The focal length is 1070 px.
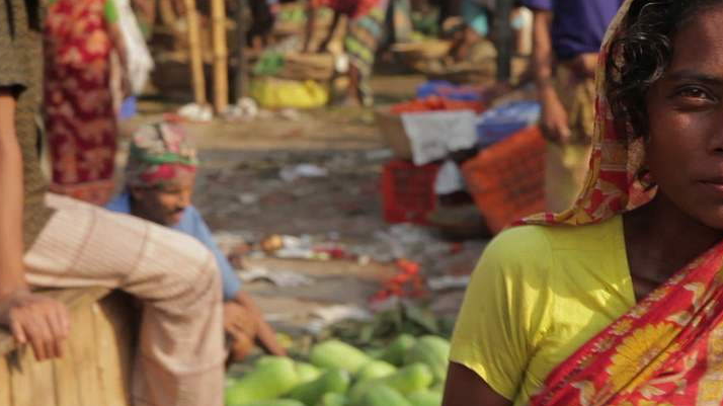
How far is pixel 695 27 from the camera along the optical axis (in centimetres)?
140

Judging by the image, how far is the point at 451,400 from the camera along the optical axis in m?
1.54

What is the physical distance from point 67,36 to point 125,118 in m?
5.34

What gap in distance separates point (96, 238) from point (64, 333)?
370 millimetres

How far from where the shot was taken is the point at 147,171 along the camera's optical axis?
11.5 ft

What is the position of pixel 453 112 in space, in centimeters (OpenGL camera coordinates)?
(60, 59, -706)

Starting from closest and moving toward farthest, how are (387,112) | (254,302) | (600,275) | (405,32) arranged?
(600,275) → (254,302) → (387,112) → (405,32)

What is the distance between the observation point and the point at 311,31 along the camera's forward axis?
1259 cm

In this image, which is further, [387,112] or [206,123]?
[206,123]

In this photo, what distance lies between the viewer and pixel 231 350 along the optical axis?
3.96m

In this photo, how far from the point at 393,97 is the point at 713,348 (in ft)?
37.2

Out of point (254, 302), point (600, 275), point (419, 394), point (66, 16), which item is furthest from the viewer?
point (254, 302)

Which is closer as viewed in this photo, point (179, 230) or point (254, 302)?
point (179, 230)

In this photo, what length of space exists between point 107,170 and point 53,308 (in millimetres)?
1761

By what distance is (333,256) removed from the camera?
6562mm

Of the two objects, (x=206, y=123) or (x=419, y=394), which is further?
(x=206, y=123)

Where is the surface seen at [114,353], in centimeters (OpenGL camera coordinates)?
(-71, -44, -314)

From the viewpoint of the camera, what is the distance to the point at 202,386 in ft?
10.4

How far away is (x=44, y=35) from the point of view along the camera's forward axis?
4.18 metres

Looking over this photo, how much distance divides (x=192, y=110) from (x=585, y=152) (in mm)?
6852

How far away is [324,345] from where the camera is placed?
4.26 meters

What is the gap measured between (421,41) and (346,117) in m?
4.15

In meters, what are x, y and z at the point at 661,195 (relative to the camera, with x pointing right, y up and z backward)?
(0.44, 0.01, -1.54)
